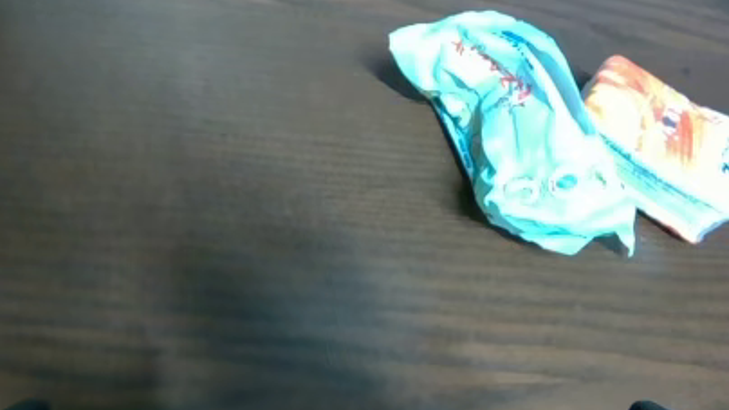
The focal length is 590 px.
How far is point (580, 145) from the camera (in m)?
0.208
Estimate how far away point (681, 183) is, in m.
0.225
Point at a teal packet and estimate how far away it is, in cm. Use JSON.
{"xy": [482, 64], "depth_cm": 22.5}
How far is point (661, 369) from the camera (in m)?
0.214
